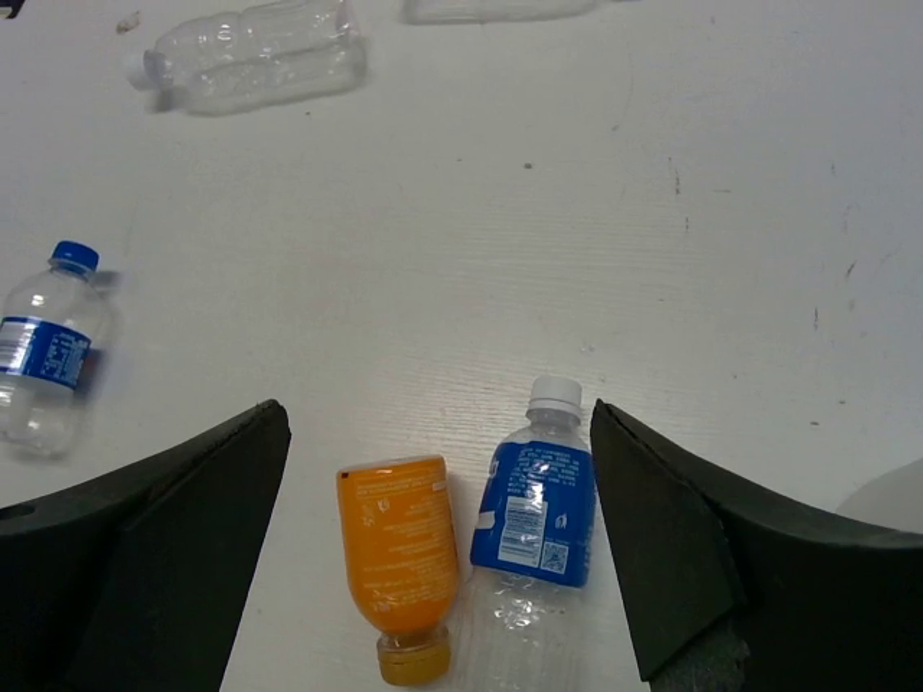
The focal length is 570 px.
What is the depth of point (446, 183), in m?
0.446
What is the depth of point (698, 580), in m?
0.083
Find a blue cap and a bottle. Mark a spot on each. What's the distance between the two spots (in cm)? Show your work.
Blue cap: at (72, 253), depth ≈ 43.0 cm
Bottle: at (55, 313), depth ≈ 42.1 cm
Offset across the image ≈ 4.8 cm
Depth offset = 43.0 − 42.1 = 0.9 cm
Straight-line distance = √(offset across the image² + depth offset²) = √(4.8² + 0.9²) = 4.9 cm
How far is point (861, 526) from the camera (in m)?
0.075
